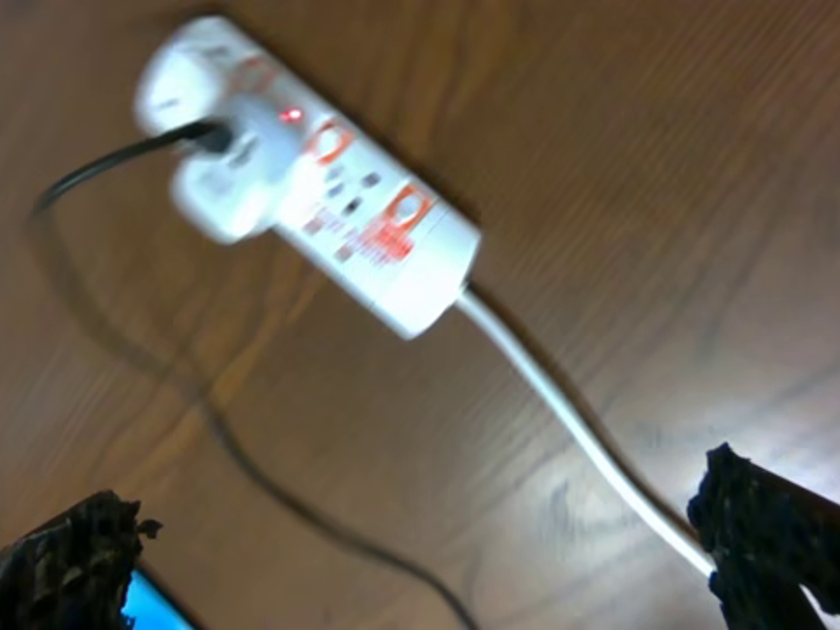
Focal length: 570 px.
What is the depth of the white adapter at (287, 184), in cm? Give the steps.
Physical span ≈ 20.8 cm
Edge pixels: (147, 70), (442, 311)
Span in pixels = sqrt((442 - 147)^2 + (311 - 70)^2) = 381 px
Distance = focal length * physical span / span in pixels = 570 * 20.8 / 381 = 31.1 cm
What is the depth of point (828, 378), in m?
0.271
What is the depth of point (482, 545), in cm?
34.7
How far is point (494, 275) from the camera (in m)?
0.306
